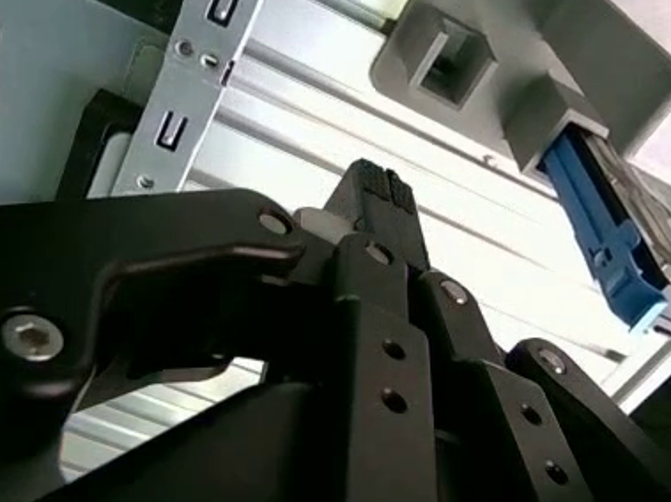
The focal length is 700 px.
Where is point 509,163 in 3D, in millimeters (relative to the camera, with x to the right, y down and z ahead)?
(95, -48, 384)

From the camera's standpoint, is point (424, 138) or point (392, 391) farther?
point (424, 138)

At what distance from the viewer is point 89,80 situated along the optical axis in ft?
0.632

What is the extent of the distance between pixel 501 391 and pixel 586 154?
0.234m

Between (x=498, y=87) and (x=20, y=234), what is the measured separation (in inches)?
12.01

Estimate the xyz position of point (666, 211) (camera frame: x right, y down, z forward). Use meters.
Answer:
(0.135, -0.016, 0.285)

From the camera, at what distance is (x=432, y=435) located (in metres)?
0.082

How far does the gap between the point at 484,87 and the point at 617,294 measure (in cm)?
15.2

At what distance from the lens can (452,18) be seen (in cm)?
32.9

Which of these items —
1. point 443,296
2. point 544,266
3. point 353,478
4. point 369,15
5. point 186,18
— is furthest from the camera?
point 544,266

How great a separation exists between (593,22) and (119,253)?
10.29 inches

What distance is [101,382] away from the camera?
0.305 ft

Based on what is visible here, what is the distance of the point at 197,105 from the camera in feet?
0.594

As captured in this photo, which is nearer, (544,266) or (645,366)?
(544,266)

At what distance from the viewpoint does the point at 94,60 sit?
190mm

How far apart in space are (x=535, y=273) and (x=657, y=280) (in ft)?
0.620

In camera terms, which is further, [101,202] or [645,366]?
[645,366]

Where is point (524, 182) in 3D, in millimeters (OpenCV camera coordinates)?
(105, -38, 390)

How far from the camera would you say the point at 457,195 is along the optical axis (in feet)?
1.296

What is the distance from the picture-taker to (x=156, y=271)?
93mm

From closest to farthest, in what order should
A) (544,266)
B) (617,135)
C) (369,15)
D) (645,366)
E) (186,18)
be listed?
(186,18), (617,135), (369,15), (544,266), (645,366)

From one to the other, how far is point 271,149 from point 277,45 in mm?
57

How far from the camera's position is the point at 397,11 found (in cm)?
33.7
